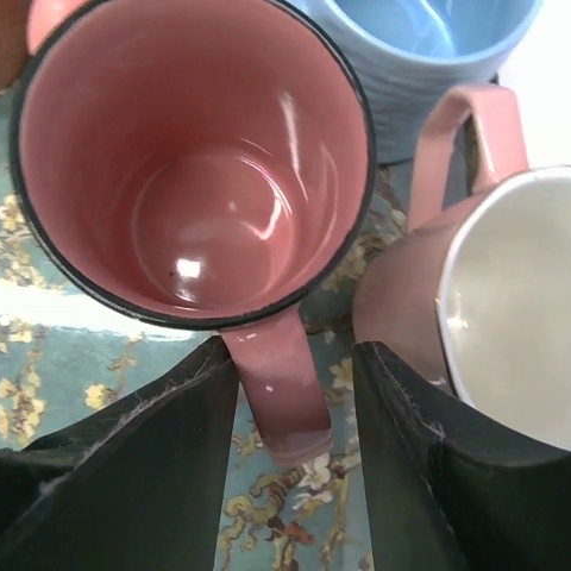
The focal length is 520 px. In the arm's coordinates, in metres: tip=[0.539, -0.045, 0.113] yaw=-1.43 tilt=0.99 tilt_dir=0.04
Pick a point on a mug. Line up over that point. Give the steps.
Mug: at (565, 306)
Where the gripper would land: (295, 345)
Error right in the picture ≈ 0.101 m
Error up in the picture ≈ 0.014 m
Picture right, in the arm's axes = (cos(yaw), sin(yaw)) = (cos(-1.43), sin(-1.43)) = (0.140, -0.990)
Picture up, in the arm's axes = (-sin(yaw), cos(yaw)) = (0.990, 0.140)
Move = error right × picture right + error up × picture up = 0.101 × (0.140, -0.990) + 0.014 × (0.990, 0.140) = (0.028, -0.098) m
Goal = tip + move = (0.539, -0.045) + (0.028, -0.098) = (0.567, -0.143) m
Length of the move = √(0.028² + (-0.098)²) = 0.102 m
Lined up before the move (within 0.02 m)? 0.102 ≥ 0.02, so no
